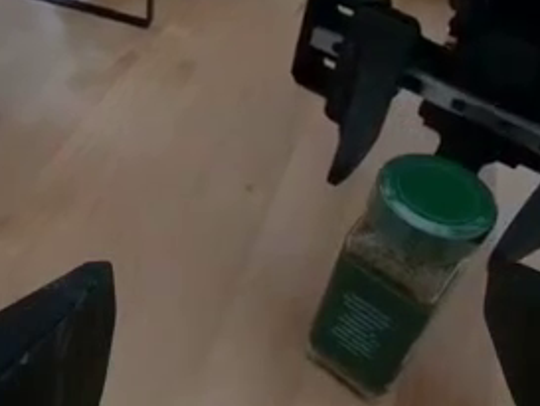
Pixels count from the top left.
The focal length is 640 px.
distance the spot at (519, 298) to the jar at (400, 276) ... 0.14 m.
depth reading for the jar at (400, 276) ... 0.24 m.
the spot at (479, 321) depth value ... 0.34 m.
